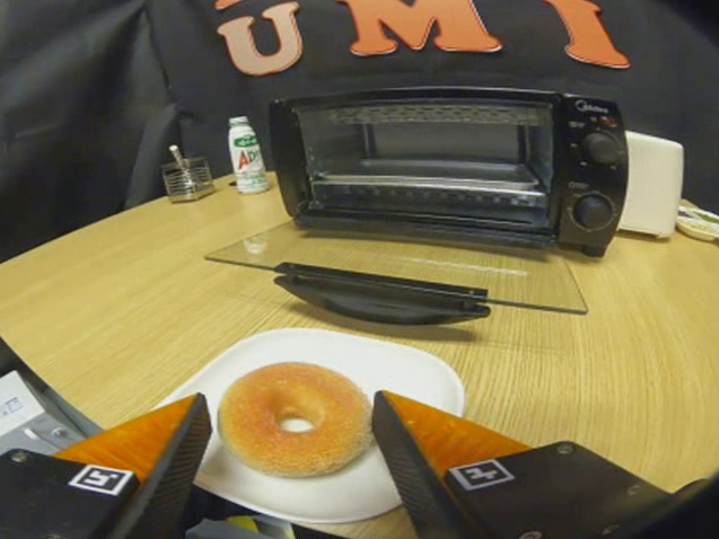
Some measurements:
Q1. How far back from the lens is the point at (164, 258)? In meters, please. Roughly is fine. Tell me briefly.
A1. The estimated depth of the point at (164, 258) from the camera is 0.42 m.

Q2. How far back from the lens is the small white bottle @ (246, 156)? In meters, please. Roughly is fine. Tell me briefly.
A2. The estimated depth of the small white bottle @ (246, 156) from the camera is 0.64 m.

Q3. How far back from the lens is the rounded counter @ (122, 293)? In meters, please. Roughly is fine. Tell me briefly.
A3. The estimated depth of the rounded counter @ (122, 293) from the camera is 0.33 m.

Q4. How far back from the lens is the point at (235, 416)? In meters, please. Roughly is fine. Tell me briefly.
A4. The estimated depth of the point at (235, 416) from the camera is 0.15 m.

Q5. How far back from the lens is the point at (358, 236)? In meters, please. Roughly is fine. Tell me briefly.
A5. The estimated depth of the point at (358, 236) from the camera is 0.42 m.

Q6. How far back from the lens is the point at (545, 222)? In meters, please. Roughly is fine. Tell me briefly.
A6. The estimated depth of the point at (545, 222) from the camera is 0.33 m.

